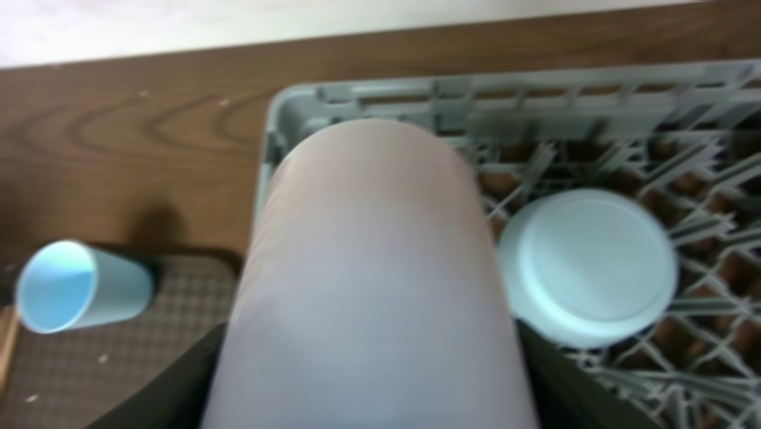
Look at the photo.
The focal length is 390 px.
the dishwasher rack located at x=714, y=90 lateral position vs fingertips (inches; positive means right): 9.8
